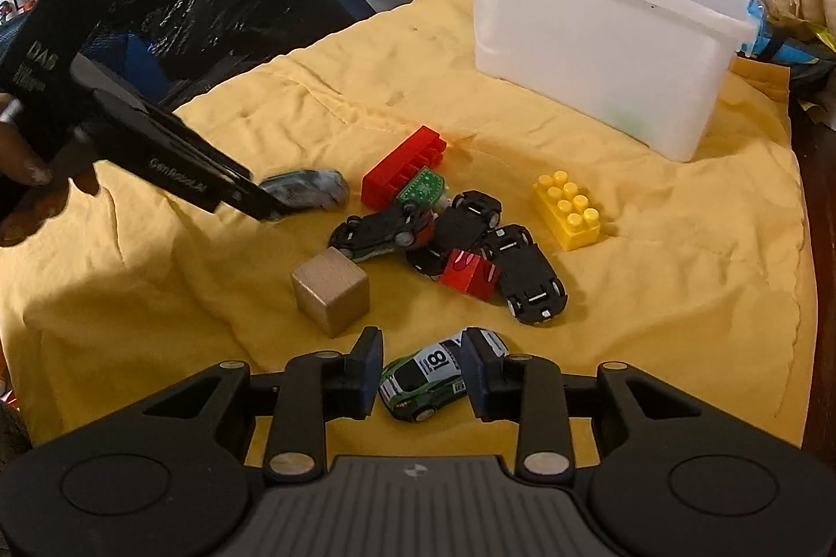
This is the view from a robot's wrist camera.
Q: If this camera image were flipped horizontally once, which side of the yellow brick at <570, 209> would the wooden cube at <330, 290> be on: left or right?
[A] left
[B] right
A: [B]
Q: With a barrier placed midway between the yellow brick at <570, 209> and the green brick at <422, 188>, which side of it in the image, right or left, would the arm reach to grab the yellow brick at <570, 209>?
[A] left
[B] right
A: [B]
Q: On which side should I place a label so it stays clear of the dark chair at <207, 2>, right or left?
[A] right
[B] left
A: [A]
